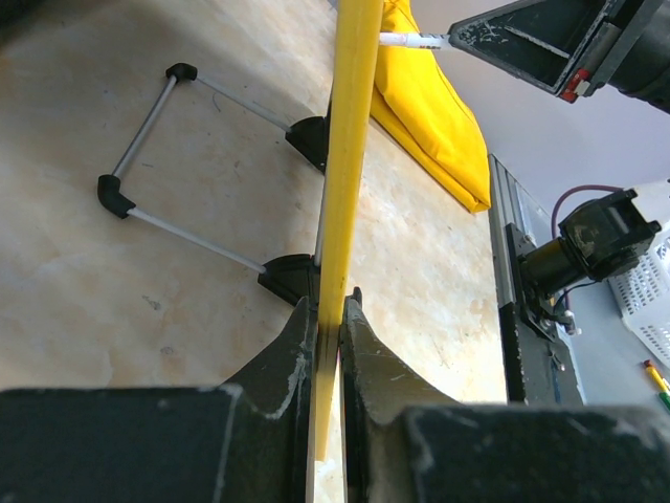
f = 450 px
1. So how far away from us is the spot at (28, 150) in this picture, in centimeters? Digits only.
22.0
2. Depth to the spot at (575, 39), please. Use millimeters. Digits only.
295
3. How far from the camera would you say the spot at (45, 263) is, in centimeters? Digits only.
19.9
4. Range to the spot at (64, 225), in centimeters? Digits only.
21.4
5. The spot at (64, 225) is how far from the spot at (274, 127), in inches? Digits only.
8.3
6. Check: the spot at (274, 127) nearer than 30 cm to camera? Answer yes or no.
no
